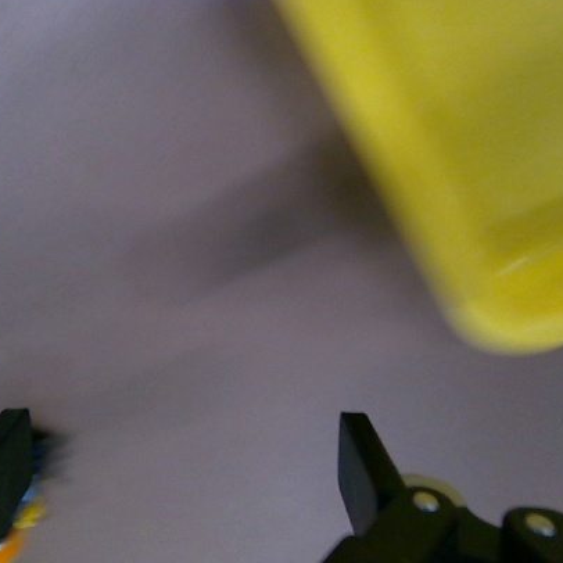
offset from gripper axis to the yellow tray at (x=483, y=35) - right 4.2 inches, up 5.0 inches
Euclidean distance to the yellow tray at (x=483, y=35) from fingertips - 6.8 inches
